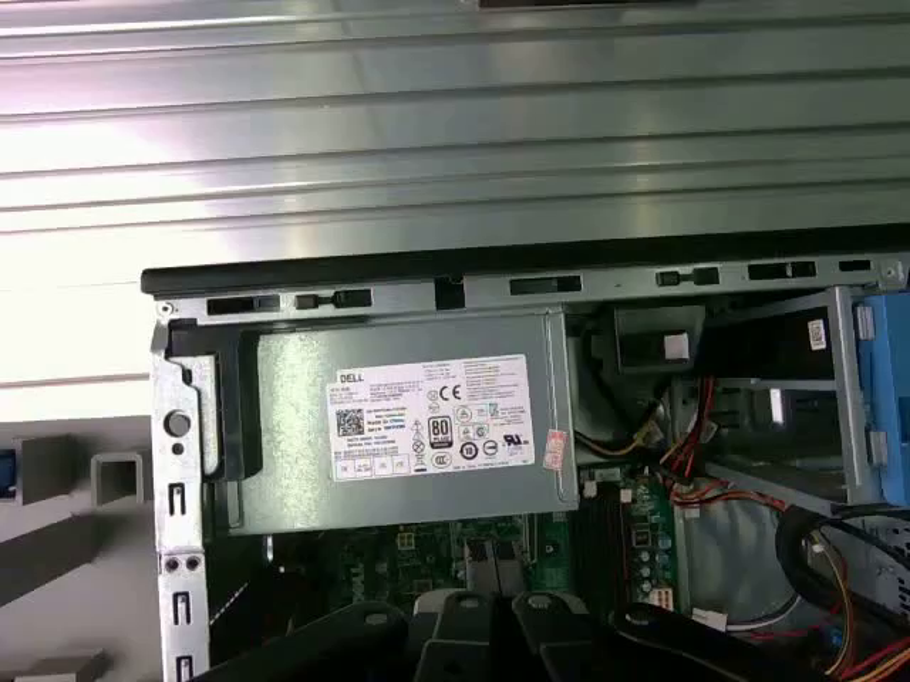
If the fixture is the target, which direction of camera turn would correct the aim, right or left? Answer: left
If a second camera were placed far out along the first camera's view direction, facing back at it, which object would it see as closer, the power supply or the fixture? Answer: the fixture
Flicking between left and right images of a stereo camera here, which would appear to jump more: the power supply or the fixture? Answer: the power supply
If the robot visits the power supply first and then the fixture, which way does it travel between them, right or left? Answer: left
